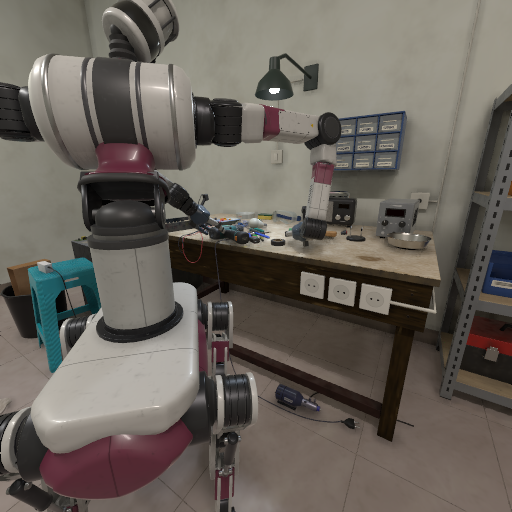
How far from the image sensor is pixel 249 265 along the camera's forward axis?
3.322ft

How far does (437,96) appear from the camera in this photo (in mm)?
1158

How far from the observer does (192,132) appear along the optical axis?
58.7 cm

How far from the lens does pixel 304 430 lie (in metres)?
0.943

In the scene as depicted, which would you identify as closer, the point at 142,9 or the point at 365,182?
the point at 142,9

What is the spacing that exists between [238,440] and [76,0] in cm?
337.2

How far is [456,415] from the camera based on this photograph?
1001 millimetres

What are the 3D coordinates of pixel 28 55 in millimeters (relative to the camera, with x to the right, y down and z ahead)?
(-1751, -1543, 1966)

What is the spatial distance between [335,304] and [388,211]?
20.03 inches

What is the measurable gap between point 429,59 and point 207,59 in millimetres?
1325

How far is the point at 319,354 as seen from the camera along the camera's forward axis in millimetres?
1349

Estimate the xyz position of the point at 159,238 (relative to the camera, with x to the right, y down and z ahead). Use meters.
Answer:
(-0.207, -0.037, 0.547)

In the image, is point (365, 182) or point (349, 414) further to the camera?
point (365, 182)

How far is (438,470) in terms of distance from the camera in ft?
2.668

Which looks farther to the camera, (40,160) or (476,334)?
(40,160)

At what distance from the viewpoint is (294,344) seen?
143.0 cm

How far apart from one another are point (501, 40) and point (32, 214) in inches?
121.94

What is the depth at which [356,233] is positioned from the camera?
1.241m

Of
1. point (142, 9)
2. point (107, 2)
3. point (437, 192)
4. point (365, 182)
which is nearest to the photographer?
point (142, 9)

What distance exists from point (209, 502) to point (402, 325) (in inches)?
29.96

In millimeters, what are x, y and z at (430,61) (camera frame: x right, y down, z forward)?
(780, -870, 1142)

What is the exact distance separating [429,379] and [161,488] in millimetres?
1168

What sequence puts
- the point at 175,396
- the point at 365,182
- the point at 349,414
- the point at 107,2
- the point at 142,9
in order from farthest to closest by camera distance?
the point at 107,2 → the point at 365,182 → the point at 349,414 → the point at 142,9 → the point at 175,396
